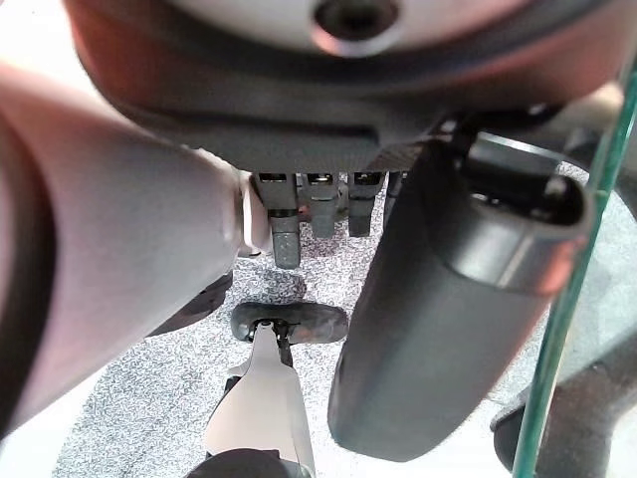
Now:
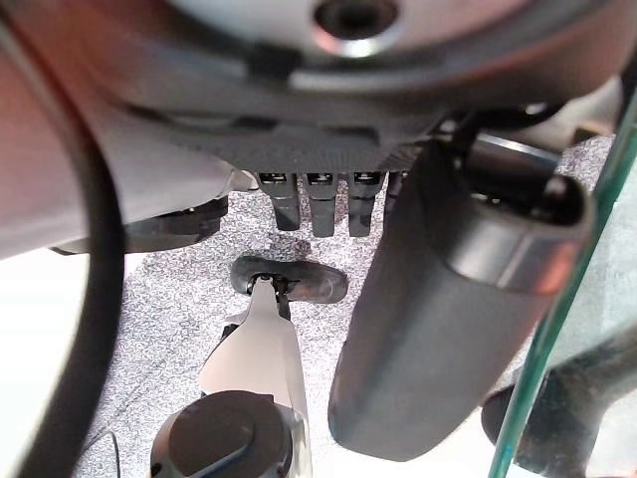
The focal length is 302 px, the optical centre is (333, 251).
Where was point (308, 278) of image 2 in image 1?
[308, 319]
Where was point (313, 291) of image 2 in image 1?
[314, 331]
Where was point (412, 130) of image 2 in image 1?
on the gripper
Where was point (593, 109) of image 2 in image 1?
on the gripper
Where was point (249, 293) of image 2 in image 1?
[250, 340]
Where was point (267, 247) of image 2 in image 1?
[265, 292]
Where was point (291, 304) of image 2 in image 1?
[292, 347]
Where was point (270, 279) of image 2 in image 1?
[270, 324]
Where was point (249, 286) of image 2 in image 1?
[250, 333]
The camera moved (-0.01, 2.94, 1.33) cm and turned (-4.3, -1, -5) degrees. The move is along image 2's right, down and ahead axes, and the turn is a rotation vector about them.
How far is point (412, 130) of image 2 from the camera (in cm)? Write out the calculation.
In image 1: it moves with the camera, so can't triangulate
Depth by eye: about 6.5 cm
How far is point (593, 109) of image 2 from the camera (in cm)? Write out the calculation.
In image 1: it moves with the camera, so can't triangulate
Depth by eye: about 6.3 cm
